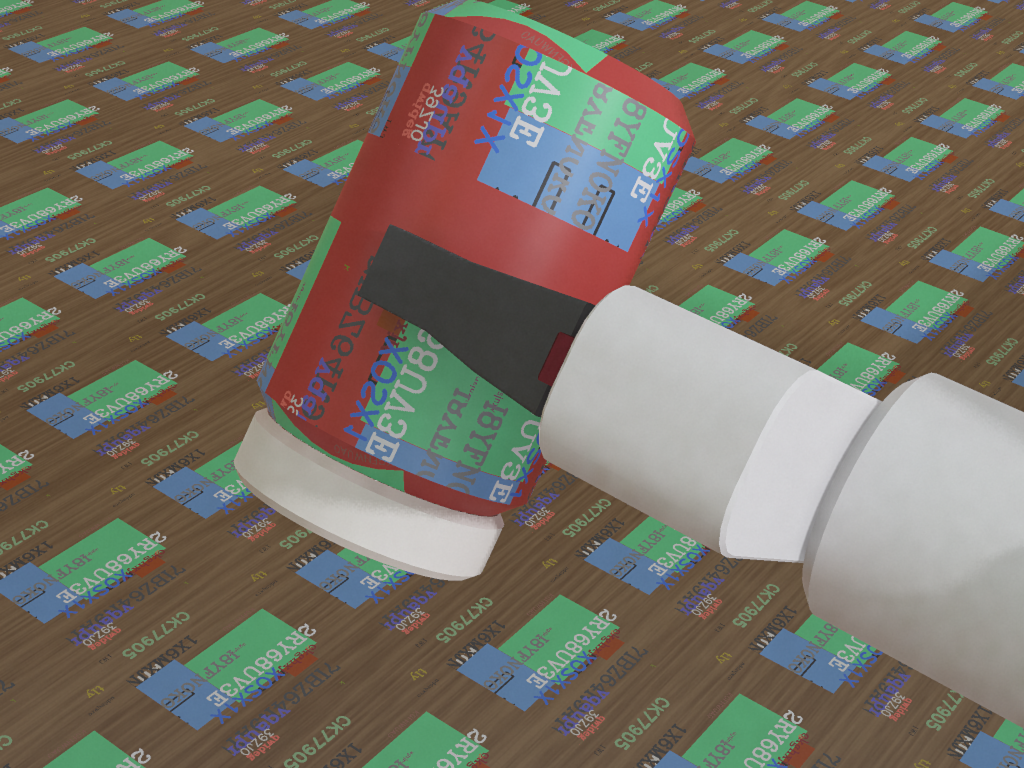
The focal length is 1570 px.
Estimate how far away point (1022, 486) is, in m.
0.261
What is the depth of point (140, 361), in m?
1.639
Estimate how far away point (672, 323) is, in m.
0.246
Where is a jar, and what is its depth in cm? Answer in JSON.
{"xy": [487, 187], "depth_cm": 30.3}
